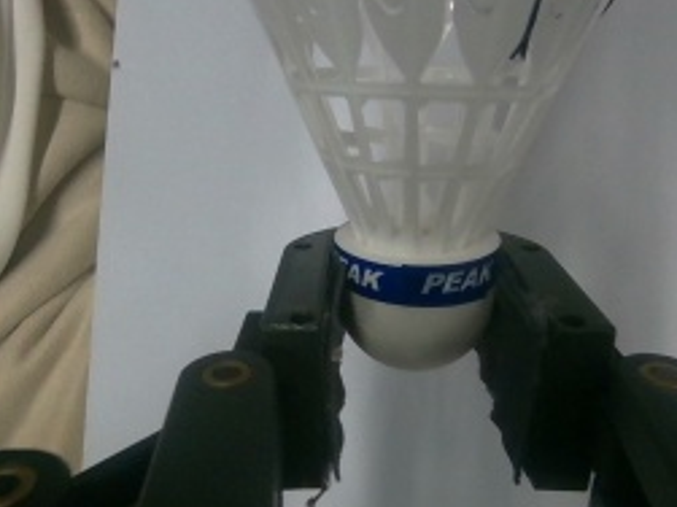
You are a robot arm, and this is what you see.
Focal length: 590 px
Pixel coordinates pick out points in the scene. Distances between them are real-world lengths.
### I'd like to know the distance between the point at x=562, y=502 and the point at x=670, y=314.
7.1 centimeters.

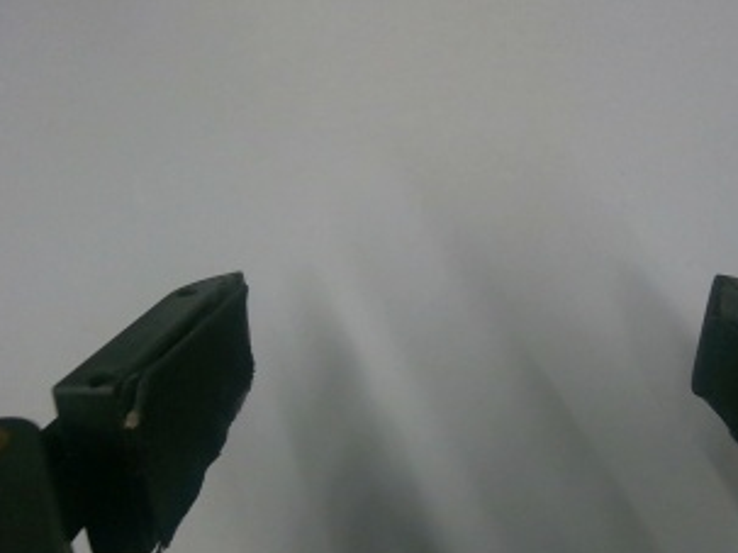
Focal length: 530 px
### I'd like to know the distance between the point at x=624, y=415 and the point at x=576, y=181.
7.2 centimeters.

